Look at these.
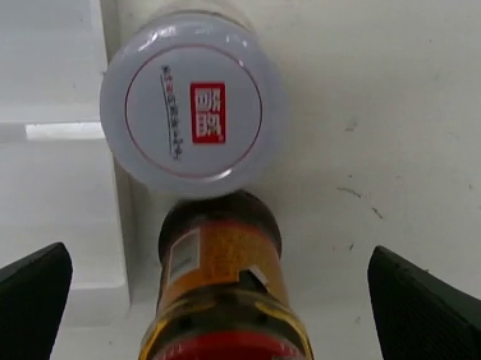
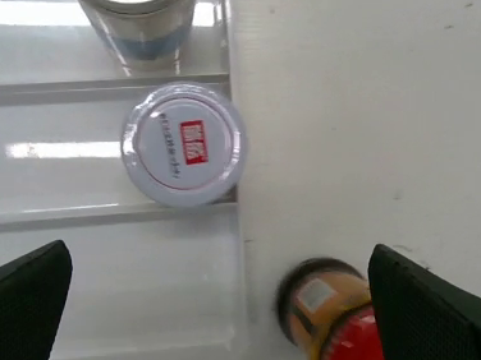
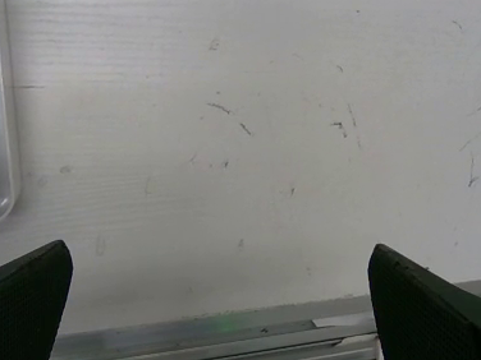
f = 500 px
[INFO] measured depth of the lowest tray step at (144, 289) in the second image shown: 33.9 cm
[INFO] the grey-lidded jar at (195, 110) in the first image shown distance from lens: 16.3 cm
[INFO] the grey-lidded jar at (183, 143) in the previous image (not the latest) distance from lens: 24.2 cm
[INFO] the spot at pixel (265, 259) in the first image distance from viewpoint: 21.7 cm
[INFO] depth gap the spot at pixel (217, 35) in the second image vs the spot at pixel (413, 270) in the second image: 21.8 cm
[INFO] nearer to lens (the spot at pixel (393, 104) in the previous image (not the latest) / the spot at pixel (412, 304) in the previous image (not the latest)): the spot at pixel (412, 304) in the previous image (not the latest)
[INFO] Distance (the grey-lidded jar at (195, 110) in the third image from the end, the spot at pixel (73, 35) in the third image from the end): 10.8 cm
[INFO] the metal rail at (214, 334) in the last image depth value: 36.0 cm
